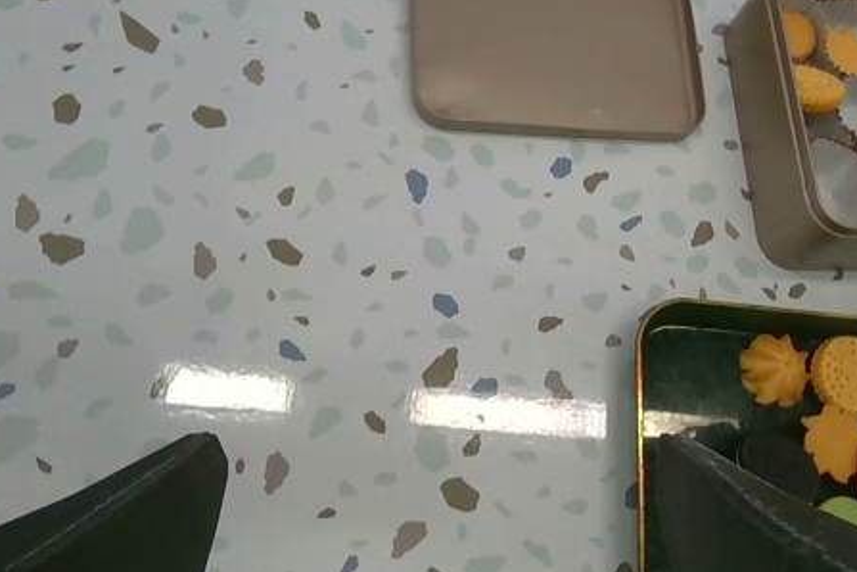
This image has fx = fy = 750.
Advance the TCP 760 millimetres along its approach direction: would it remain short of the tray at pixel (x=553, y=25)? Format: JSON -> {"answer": false}
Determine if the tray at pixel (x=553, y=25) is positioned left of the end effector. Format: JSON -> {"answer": false}
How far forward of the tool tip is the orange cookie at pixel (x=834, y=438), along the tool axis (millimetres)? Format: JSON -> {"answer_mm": 146}
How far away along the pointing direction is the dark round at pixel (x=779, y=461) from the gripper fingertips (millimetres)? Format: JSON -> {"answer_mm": 128}
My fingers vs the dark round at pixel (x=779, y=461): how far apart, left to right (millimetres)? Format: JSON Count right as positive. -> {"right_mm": 169}
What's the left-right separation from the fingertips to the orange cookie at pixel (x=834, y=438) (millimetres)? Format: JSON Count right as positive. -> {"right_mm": 207}
